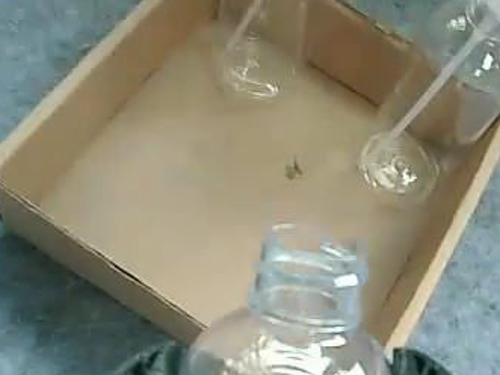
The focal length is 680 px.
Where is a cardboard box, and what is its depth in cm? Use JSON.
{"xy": [151, 180], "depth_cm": 28.4}
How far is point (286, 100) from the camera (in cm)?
31.5
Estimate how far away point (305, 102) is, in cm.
31.8
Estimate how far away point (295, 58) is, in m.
0.304
